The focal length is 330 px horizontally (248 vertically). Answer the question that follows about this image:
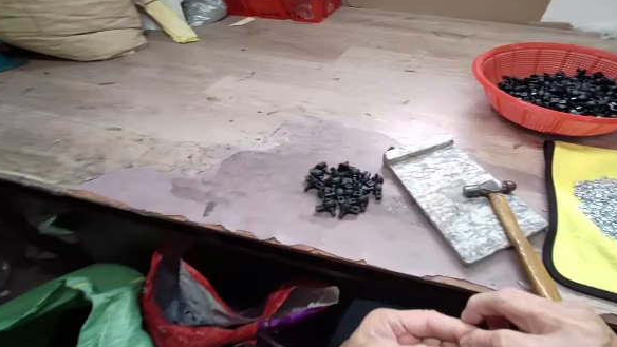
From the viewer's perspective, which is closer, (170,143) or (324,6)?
(170,143)

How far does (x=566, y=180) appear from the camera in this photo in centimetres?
37.2

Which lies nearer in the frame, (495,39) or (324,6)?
(495,39)

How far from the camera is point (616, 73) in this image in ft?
1.44

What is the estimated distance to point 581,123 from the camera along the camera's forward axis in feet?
1.21

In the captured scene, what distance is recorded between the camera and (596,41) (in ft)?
2.09

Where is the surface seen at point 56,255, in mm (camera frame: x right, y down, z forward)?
(-754, 320, 1383)

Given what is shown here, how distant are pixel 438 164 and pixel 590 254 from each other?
21.6cm

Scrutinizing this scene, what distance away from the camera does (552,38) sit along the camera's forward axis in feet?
2.25

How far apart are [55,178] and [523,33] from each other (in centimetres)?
102.6

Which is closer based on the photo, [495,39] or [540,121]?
[540,121]

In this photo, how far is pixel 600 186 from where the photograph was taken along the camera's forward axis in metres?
0.35

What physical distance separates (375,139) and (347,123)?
69mm

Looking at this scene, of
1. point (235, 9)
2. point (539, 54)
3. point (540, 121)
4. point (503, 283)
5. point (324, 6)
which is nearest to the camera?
point (503, 283)

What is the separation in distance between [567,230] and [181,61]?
2.756ft

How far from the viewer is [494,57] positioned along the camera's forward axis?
0.50m

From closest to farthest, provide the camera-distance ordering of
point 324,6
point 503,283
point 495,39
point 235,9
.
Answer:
point 503,283
point 495,39
point 324,6
point 235,9

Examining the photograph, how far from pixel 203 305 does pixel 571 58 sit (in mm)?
850

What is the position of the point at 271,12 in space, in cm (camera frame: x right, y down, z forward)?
(-10.4, -60.6, 93.1)

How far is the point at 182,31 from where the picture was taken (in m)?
0.87

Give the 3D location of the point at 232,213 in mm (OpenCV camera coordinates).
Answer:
(-82, 58, 453)

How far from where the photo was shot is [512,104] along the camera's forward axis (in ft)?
1.34

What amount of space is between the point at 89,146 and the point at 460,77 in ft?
2.13
